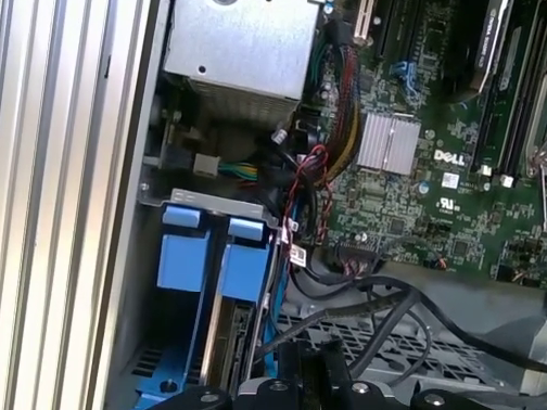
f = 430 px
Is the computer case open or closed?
It's open.

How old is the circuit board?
Can't tell from the photo.

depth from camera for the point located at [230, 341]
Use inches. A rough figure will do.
About 9 in

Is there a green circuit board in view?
Yes, there is.

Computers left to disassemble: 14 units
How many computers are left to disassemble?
There are 14 units left to disassemble.

